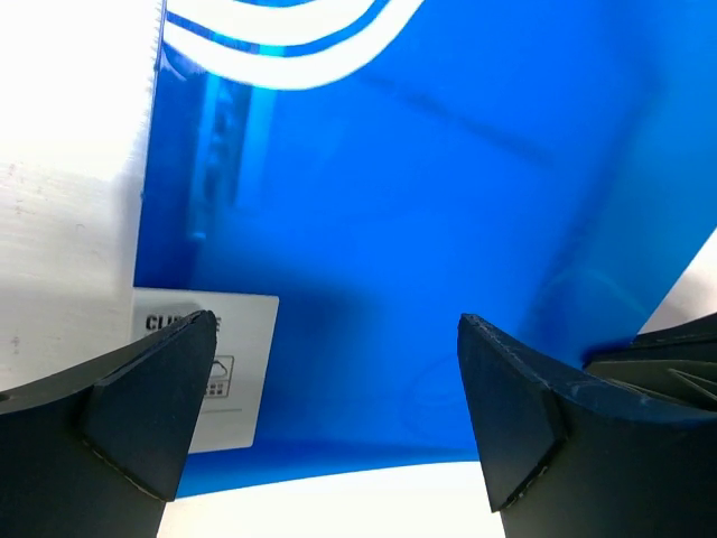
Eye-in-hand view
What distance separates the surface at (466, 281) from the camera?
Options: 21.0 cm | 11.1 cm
21.0 cm
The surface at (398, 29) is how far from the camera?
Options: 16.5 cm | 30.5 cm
16.5 cm
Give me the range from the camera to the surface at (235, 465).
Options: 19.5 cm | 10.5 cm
19.5 cm
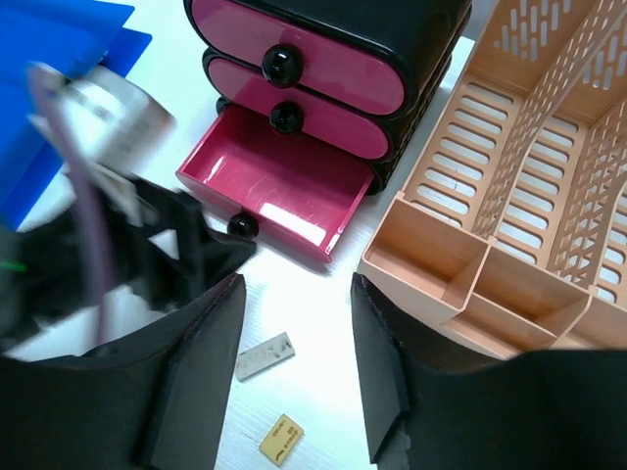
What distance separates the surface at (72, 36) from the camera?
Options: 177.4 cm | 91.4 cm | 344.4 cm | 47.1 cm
47.1 cm
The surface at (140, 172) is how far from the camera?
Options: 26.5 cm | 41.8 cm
41.8 cm
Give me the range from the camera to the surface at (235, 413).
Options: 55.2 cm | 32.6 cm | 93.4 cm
32.6 cm
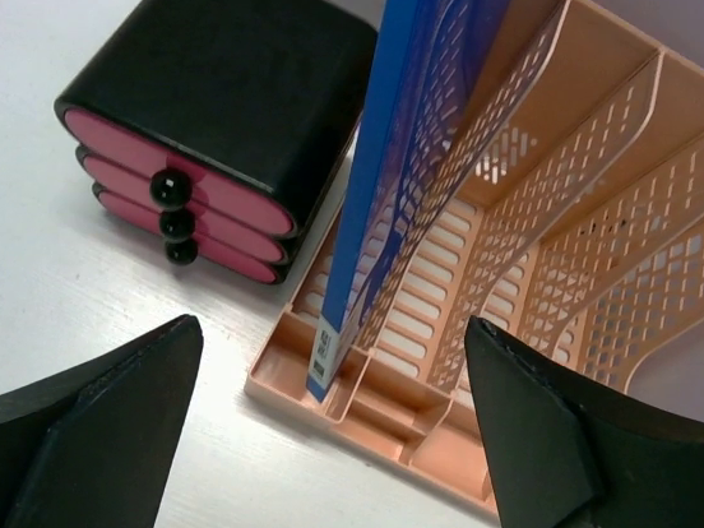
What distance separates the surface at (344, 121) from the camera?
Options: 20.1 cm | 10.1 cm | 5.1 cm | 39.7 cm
39.7 cm
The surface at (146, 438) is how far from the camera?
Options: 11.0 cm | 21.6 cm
11.0 cm
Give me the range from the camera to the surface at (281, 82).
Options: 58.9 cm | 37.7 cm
37.7 cm
